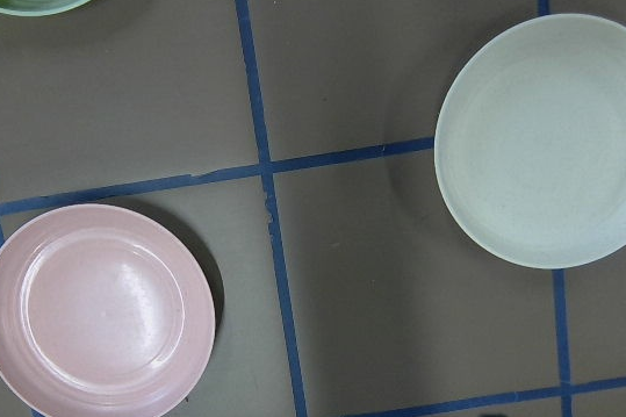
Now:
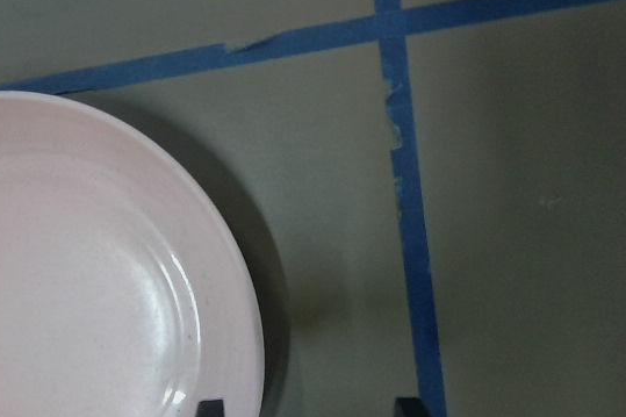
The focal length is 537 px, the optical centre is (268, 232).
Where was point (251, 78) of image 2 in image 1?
[204, 190]
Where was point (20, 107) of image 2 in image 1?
[92, 206]
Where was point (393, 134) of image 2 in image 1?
[268, 216]
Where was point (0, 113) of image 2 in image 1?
[81, 208]
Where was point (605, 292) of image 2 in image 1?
[359, 281]
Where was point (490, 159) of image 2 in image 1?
[310, 227]
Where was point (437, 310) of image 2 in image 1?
[290, 292]
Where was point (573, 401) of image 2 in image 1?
[348, 328]
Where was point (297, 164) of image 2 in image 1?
[226, 229]
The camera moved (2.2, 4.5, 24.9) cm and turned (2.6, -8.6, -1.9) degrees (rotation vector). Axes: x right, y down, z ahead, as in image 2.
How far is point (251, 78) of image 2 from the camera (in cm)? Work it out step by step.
Match in image 1: (204, 190)
Lens distortion: small
With the camera's turn undone = (204, 190) rotated by (-2.6, 8.6, 1.9) degrees = (286, 214)
Shift in y = 214 − 78 = 136 px
Pixels from centre = 214 − 232 = -18 px
Depth = (focal length × move down − pixels from centre × move ahead) / shift = (537 × 4.5 − (-18) × 24.9) / 136 = (2416.5 − (-448.2)) / 136 = 2864.7 / 136 = 21.1 cm
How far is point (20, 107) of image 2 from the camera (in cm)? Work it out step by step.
Match in image 1: (92, 206)
Lens distortion: small
With the camera's turn undone = (92, 206) rotated by (-2.6, 8.6, 1.9) degrees = (178, 227)
Shift in x = 178 − 20 = 158 px
Pixels from centre = 178 − 268 = -90 px
Depth = (focal length × move right − pixels from centre × move ahead) / shift = (537 × 2.2 − (-90) × 24.9) / 158 = (1181.4 − (-2241)) / 158 = 3422.4 / 158 = 21.7 cm
